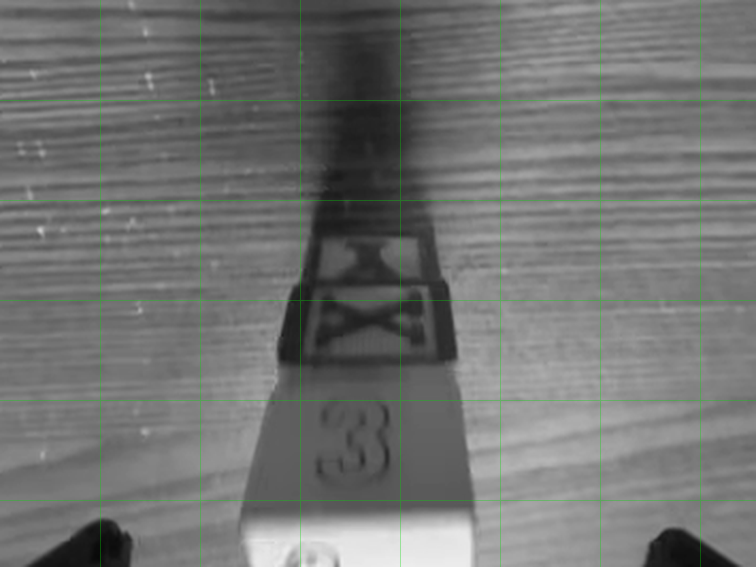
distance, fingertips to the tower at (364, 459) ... 15 millimeters
